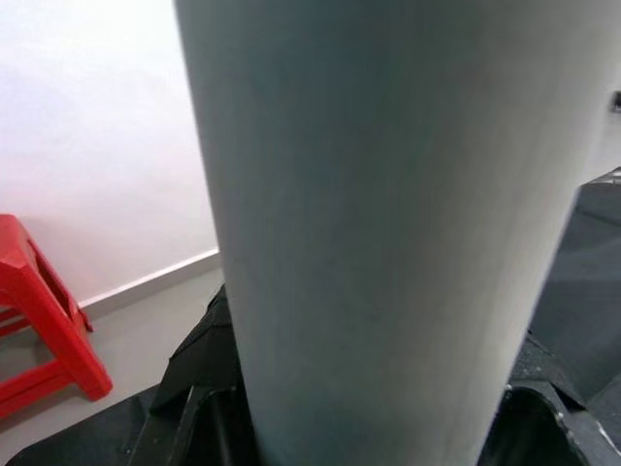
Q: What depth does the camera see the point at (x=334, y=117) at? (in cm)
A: 4.1 cm
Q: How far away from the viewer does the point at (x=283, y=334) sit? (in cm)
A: 5.6 cm
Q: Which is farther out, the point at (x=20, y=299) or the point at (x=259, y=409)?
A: the point at (x=20, y=299)
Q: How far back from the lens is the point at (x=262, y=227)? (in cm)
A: 4.9 cm
